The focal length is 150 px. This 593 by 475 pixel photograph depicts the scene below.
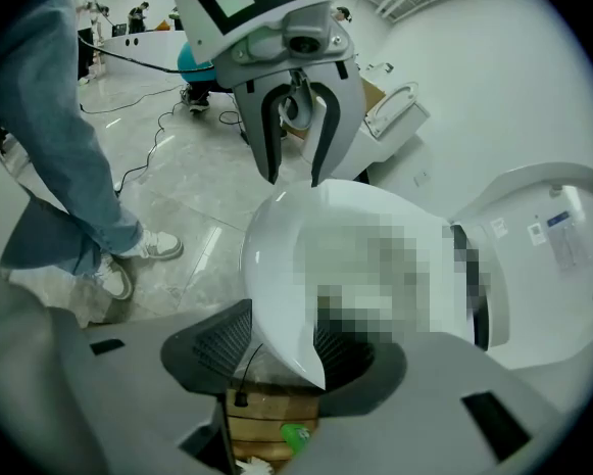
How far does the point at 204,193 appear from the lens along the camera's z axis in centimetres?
60.4

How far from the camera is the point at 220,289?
0.488m

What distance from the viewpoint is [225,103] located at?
99.1 centimetres

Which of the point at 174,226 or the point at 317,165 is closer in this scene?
the point at 317,165

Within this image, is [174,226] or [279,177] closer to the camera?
[174,226]

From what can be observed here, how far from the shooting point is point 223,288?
493mm

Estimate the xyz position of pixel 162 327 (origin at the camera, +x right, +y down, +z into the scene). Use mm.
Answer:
(-409, 290, 349)

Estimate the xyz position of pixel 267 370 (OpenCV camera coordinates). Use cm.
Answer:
(-8.9, 45.4, 43.5)

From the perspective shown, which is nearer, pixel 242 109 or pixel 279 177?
pixel 242 109

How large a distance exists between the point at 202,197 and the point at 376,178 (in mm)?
1147

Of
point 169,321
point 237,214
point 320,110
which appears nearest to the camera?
point 169,321

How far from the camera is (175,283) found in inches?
16.71

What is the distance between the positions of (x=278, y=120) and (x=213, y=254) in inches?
20.57

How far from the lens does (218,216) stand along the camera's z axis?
0.594 metres

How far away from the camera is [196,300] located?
17.16 inches

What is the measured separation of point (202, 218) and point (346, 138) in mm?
614

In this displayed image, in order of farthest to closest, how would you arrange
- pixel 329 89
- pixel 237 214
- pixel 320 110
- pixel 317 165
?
pixel 320 110
pixel 237 214
pixel 317 165
pixel 329 89

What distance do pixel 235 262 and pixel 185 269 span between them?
0.182m

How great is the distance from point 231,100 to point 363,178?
4.592 feet

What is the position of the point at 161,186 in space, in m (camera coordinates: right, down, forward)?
(-0.595, -0.220, 0.520)

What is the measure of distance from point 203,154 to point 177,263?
23.33 inches

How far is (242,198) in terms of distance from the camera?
0.678 meters

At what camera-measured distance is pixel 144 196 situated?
18.39 inches
